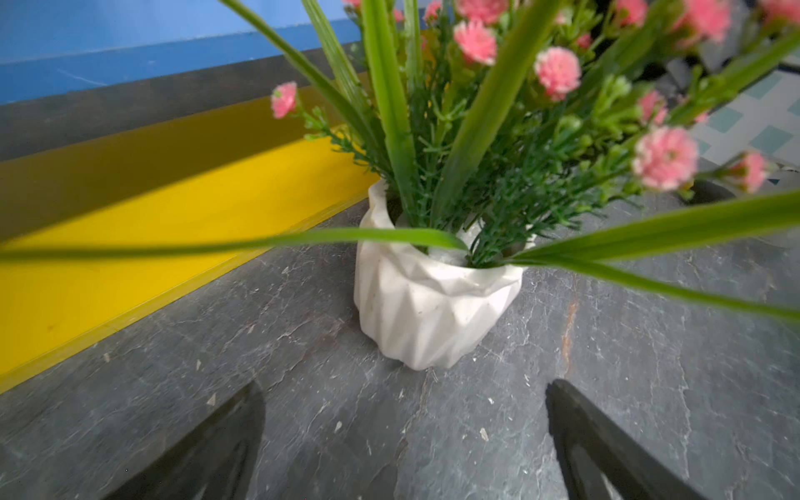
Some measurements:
[request] Left or right: which way must the jaws travel to line up with the white ribbed pot seen at (x=431, y=306)?
[reply] right
